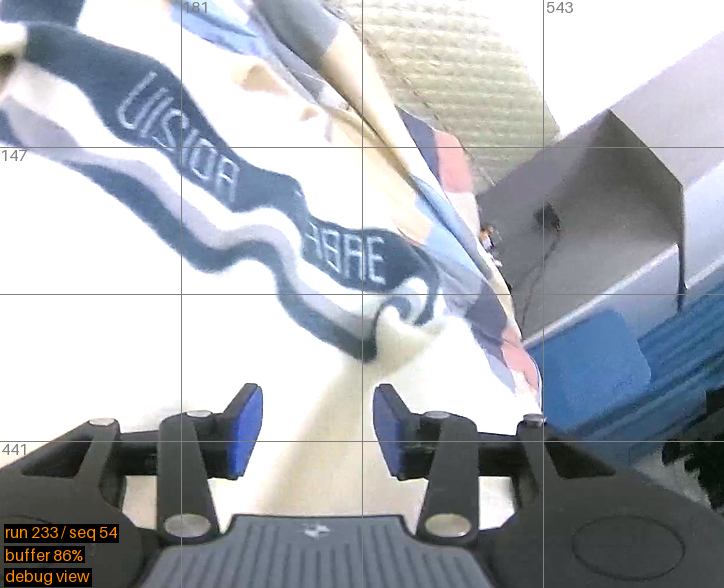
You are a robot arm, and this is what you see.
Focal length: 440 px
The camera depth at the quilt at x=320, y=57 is 0.68 metres.
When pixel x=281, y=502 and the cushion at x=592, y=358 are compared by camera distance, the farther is the cushion at x=592, y=358.
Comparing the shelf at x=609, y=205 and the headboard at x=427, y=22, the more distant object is the shelf.
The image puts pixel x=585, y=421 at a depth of 1.44 metres.
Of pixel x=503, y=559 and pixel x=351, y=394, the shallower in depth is pixel x=503, y=559.
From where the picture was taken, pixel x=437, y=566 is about 0.05 metres away.
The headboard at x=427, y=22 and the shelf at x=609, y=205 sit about 1.09 metres from each other.
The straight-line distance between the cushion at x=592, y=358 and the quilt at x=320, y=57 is 1.41 metres.
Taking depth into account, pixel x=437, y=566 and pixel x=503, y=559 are 0.01 metres apart.
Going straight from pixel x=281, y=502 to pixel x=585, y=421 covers 1.54 metres.
